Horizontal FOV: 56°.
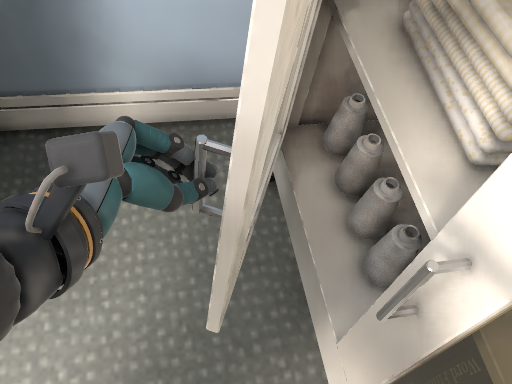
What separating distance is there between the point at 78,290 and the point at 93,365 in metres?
0.133

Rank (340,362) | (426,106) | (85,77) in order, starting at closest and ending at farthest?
(426,106) → (340,362) → (85,77)

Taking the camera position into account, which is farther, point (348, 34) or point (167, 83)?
point (167, 83)

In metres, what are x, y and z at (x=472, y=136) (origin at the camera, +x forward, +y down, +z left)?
(0.491, -0.057, -0.221)

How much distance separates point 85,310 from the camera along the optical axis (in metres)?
0.813

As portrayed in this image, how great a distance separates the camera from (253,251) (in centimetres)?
91.7

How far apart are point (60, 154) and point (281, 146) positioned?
0.632m

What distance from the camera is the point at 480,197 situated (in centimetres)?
33.5

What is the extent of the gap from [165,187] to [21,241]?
0.378 feet

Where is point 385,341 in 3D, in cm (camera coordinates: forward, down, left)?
(49.7, 15.5, -13.4)

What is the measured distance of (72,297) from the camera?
2.698 ft

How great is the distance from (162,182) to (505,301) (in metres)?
0.250

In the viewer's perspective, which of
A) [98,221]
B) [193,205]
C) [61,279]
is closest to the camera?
[61,279]

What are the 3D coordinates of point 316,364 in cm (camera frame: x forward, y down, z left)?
(81.4, 29.2, -10.2)

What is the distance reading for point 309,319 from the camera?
0.856 metres

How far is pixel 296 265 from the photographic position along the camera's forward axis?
2.995 feet

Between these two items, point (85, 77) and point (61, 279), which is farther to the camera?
point (85, 77)

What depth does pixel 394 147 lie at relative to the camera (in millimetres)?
504

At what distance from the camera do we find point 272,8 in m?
0.228

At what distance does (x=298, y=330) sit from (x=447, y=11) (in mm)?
561

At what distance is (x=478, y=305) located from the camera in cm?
34.7

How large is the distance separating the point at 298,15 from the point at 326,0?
0.379 m
